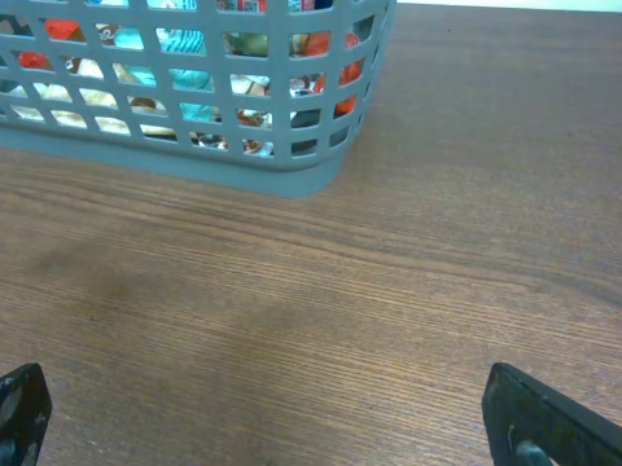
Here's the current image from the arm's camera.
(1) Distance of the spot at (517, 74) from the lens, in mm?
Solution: 426 mm.
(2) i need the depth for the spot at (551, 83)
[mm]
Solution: 415 mm.
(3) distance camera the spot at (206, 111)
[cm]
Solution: 25.9 cm.
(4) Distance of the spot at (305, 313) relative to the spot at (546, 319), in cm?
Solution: 13.6 cm.
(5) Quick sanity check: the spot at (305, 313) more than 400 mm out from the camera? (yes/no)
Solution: No.
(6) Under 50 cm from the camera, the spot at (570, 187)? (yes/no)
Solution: Yes.
